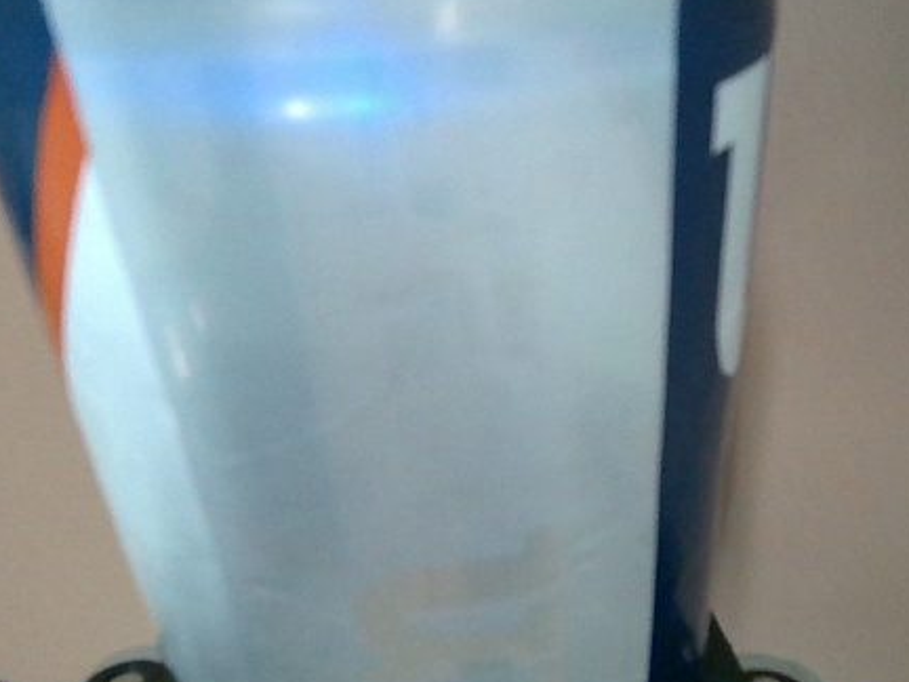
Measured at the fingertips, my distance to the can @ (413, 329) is 8.2 centimeters.
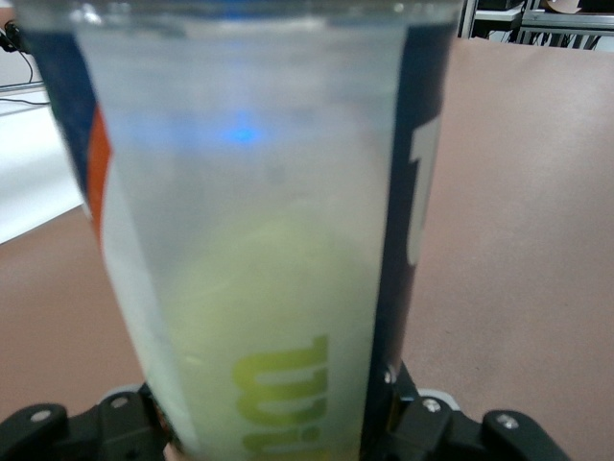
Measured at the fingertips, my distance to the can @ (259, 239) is 11.4 centimeters.
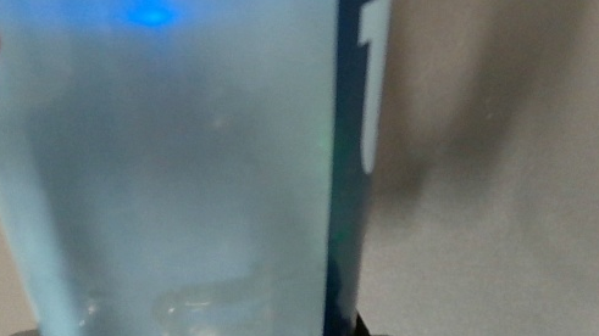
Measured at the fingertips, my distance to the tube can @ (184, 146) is 8.3 centimeters.
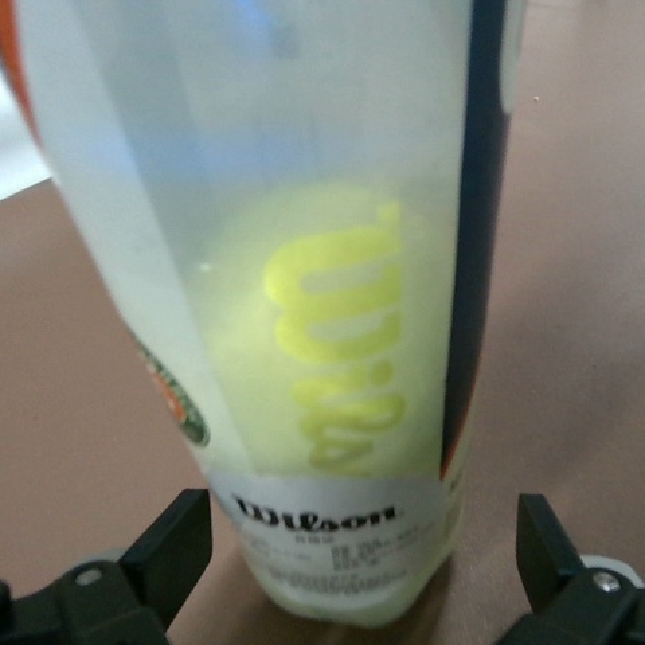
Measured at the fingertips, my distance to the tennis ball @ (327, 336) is 10.5 centimeters.
